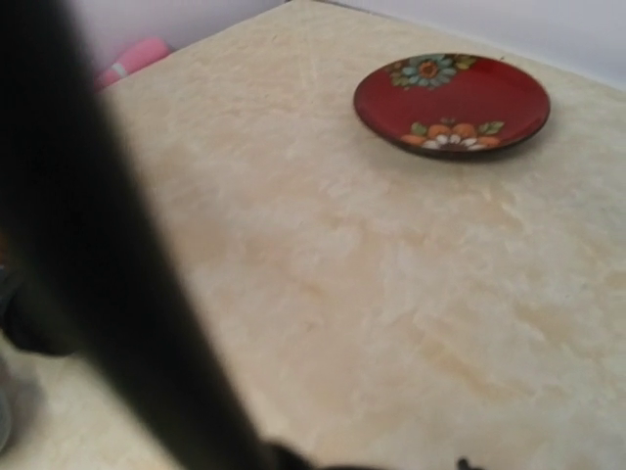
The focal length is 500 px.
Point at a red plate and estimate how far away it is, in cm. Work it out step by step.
Pixel: (437, 105)
Endpoints: (354, 105), (549, 105)
Span in pixels = 549 - 354 = 195 px
Real span ~ 15.5 cm
Distance from the camera = focal length * real span / span in pixels = 500 * 15.5 / 195 = 39.7 cm
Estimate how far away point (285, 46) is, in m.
0.550
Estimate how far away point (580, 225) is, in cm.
29.6
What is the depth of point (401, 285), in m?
0.284
